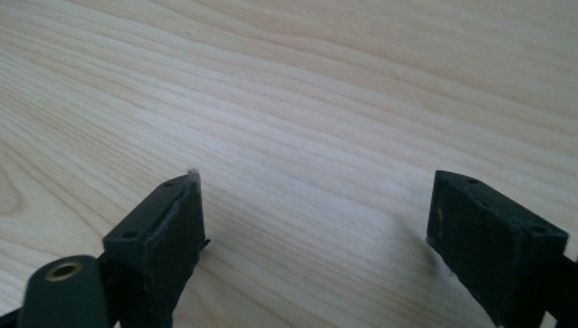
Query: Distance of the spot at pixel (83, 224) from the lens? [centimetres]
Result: 11.0
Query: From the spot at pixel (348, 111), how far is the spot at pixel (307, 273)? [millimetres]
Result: 70
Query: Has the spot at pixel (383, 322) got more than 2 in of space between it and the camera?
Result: Yes.
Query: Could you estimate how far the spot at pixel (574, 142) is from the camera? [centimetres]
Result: 12.9
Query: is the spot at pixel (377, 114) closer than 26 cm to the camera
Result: Yes.
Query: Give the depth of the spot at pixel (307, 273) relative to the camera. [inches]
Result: 4.0
